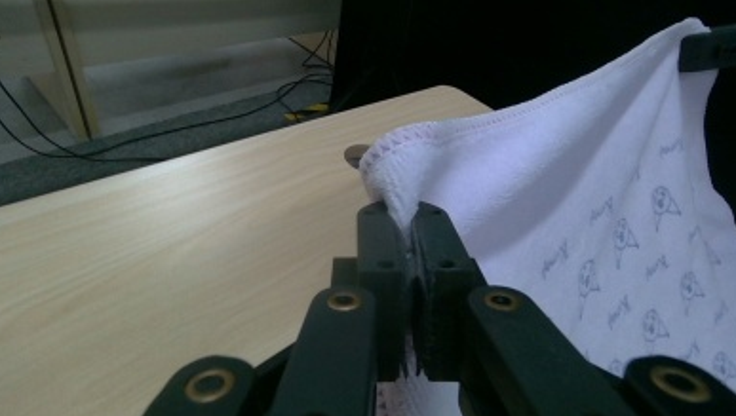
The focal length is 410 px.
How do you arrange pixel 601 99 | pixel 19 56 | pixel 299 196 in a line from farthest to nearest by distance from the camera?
pixel 19 56 → pixel 299 196 → pixel 601 99

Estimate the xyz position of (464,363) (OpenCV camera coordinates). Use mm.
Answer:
(17, 28, 74)

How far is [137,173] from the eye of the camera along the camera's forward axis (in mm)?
355

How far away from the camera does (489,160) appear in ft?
0.514

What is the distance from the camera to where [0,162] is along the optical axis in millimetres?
1145

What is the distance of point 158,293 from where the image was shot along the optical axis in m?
0.277

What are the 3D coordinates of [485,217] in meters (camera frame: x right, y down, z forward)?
(0.045, 0.004, 0.160)

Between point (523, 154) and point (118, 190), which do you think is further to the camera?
point (118, 190)

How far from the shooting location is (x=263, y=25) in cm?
154.5

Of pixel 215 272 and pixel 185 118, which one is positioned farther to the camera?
pixel 185 118

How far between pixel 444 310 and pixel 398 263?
12 millimetres

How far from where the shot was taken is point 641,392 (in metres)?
0.052

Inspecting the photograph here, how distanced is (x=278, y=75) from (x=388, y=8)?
794mm

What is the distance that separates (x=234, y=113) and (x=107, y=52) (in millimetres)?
469

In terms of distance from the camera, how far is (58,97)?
4.059ft

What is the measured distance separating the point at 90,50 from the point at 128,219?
113.3 centimetres

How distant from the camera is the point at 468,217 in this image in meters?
0.151

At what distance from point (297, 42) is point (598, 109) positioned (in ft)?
6.905

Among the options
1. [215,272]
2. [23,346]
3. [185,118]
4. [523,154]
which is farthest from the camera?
[185,118]

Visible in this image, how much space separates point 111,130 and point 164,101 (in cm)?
24.6

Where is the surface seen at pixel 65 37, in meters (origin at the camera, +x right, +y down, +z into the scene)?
(-0.817, -0.462, 1.091)

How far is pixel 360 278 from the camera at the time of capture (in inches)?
3.08

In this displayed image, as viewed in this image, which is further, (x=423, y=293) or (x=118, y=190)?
(x=118, y=190)
